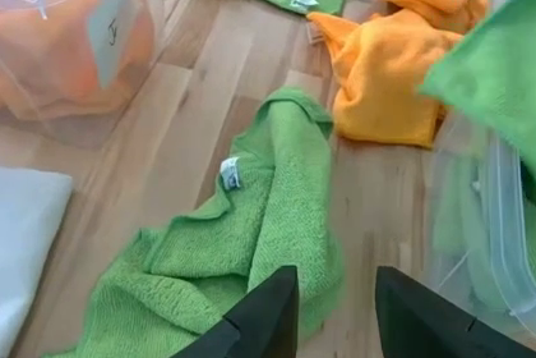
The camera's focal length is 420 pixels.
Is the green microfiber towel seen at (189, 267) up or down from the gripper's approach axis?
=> down
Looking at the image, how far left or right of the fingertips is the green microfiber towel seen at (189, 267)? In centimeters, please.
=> left by 8.8 cm
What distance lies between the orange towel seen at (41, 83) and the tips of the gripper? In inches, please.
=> 11.0 in
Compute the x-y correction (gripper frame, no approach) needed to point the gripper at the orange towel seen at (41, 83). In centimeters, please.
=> left by 19.2 cm / up by 4.5 cm
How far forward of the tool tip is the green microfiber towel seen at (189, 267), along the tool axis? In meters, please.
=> 0.152 m
